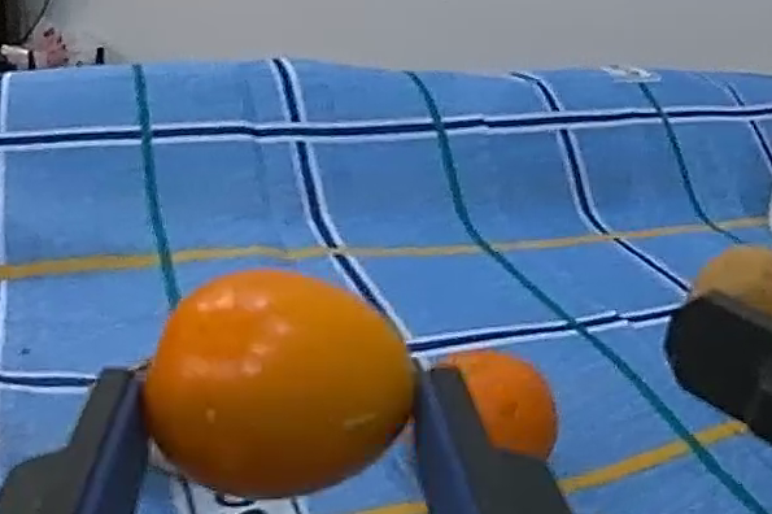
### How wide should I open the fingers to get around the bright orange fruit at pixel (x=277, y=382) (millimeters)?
37

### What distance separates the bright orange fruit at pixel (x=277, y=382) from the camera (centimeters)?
10.6

